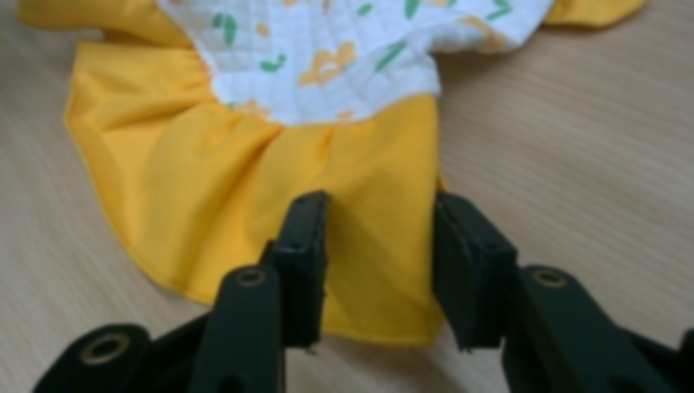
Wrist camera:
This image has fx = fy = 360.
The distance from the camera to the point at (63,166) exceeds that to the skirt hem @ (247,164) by 4 centimeters.
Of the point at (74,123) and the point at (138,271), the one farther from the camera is the point at (74,123).
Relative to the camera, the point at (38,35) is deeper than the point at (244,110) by 7 centimeters.
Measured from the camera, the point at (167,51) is 19 centimeters away.
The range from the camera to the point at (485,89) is 17 centimeters.
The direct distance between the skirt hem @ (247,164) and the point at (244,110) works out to 4 centimeters.
